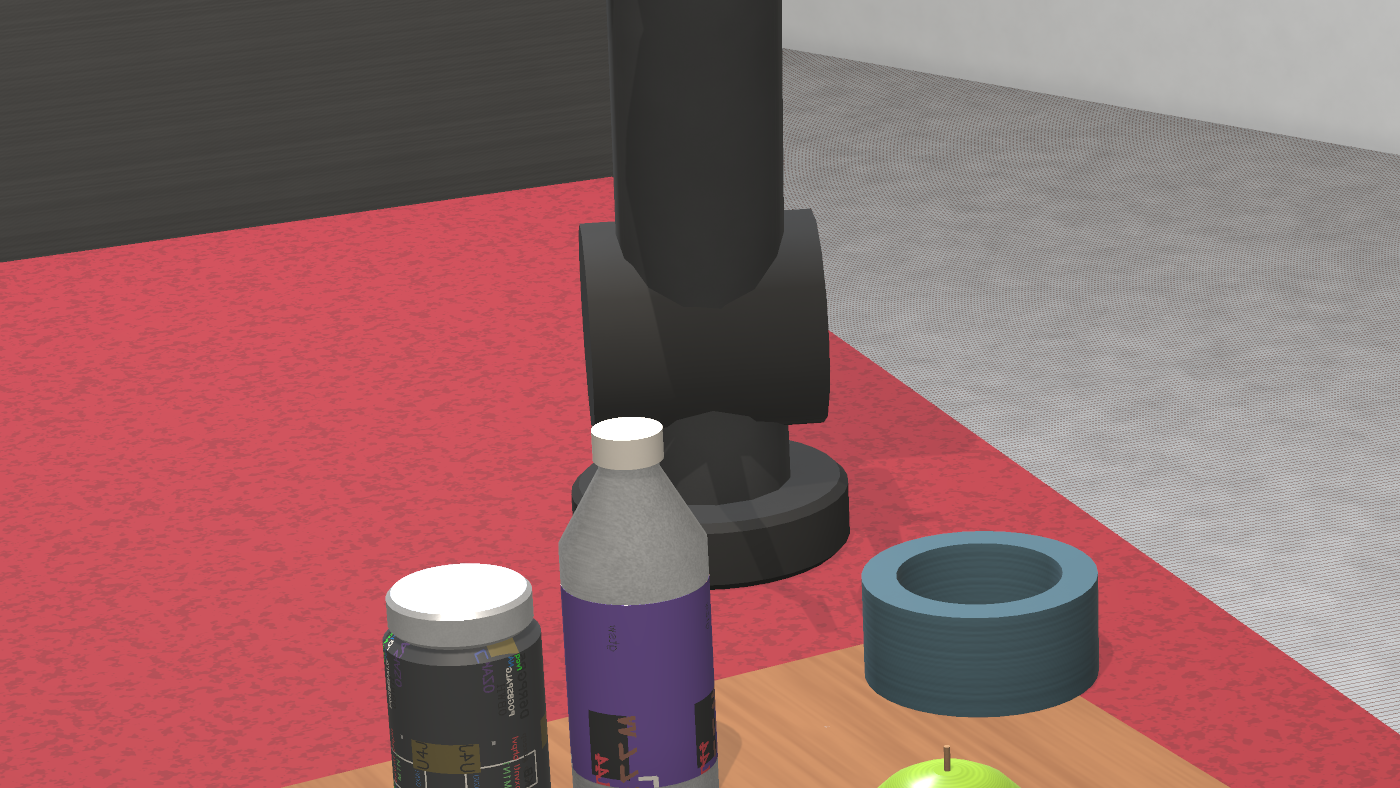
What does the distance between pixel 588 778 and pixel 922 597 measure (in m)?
0.188

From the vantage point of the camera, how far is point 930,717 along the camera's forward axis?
163.5 cm

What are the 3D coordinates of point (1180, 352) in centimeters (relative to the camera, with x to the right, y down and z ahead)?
(59.7, -5.2, 453.4)

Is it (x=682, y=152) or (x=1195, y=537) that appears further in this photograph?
(x=1195, y=537)

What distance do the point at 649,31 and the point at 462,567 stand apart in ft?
1.078

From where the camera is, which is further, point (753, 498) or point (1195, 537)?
point (1195, 537)

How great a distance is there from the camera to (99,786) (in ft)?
5.271

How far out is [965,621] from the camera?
5.311ft

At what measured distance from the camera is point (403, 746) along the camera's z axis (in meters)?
1.452

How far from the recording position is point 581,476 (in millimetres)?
1856

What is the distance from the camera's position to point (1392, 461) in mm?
4129

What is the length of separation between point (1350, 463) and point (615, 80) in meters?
2.536

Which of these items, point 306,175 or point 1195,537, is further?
point 1195,537

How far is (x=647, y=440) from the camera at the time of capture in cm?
151.3

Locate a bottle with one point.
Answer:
(637, 622)

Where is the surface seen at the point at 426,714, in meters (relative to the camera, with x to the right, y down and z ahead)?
(-0.108, 0.126, 1.438)

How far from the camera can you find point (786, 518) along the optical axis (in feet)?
5.881

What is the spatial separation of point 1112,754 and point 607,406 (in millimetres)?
331
